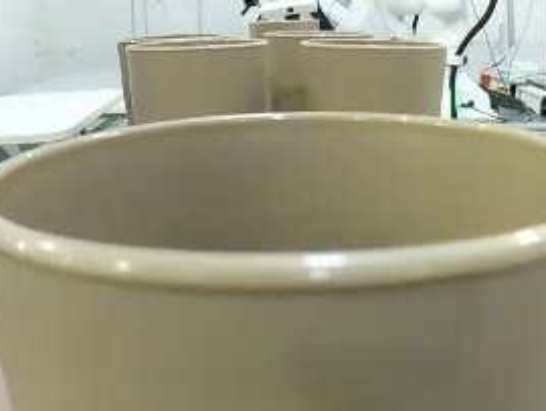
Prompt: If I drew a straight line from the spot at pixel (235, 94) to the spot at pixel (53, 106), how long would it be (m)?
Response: 1.140 m

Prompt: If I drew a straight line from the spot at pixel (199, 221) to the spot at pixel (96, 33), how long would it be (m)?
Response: 3.632 m

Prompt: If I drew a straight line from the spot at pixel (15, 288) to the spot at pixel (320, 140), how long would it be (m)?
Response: 0.069 m

